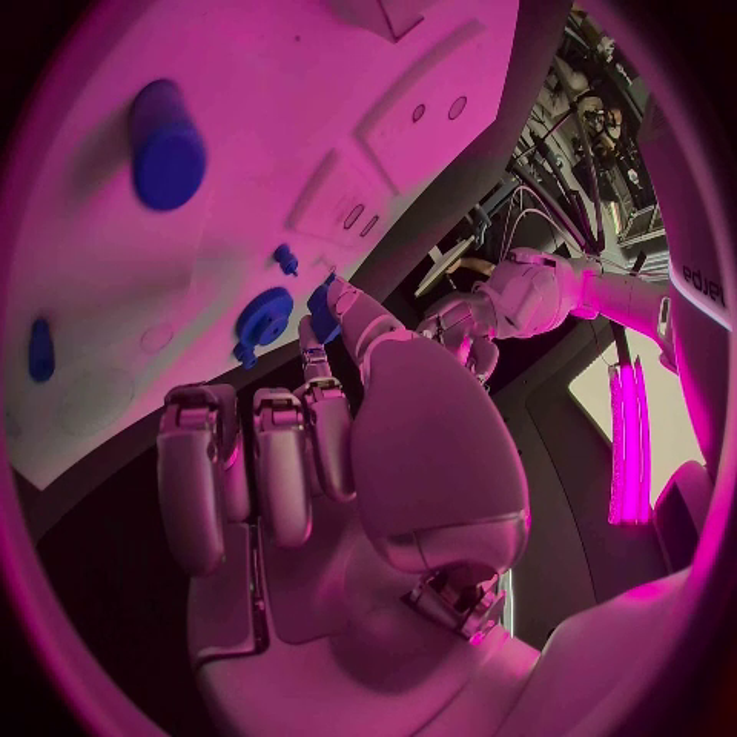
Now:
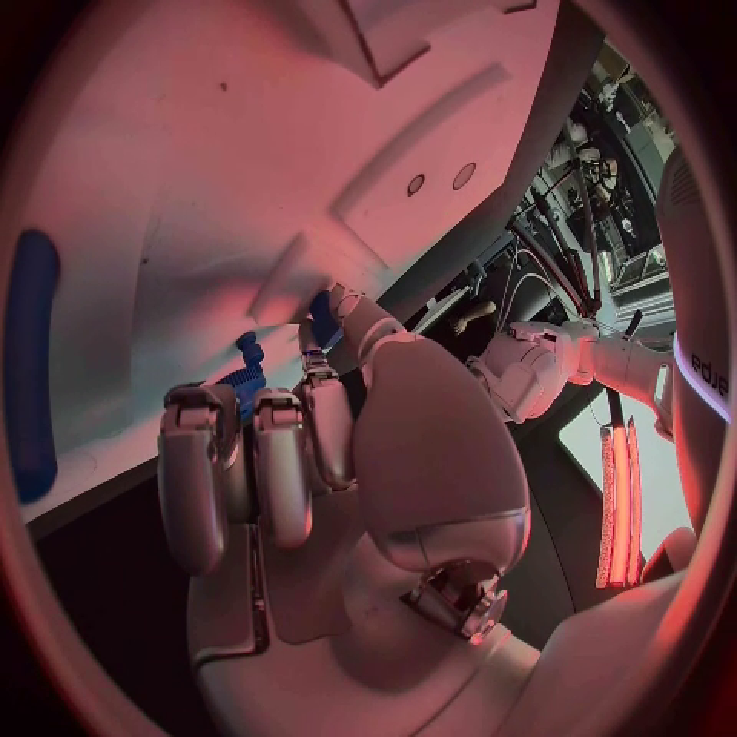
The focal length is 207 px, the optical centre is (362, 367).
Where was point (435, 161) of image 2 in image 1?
[432, 94]
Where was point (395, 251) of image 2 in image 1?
[404, 175]
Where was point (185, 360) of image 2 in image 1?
[229, 265]
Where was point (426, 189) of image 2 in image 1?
[426, 117]
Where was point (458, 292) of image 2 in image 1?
[463, 243]
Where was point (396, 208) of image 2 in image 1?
[405, 132]
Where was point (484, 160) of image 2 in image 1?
[474, 95]
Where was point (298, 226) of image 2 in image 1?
[330, 144]
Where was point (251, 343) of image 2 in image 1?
[286, 253]
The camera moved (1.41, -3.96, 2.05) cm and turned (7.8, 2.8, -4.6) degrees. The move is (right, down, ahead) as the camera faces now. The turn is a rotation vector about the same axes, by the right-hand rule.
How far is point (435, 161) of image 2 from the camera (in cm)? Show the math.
Match in image 1: (432, 94)
Lens distortion: too large to triangulate
Depth by eye ≈ 8.6 cm
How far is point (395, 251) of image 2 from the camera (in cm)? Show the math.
Match in image 1: (404, 175)
Lens distortion: too large to triangulate
Depth by eye ≈ 15.3 cm
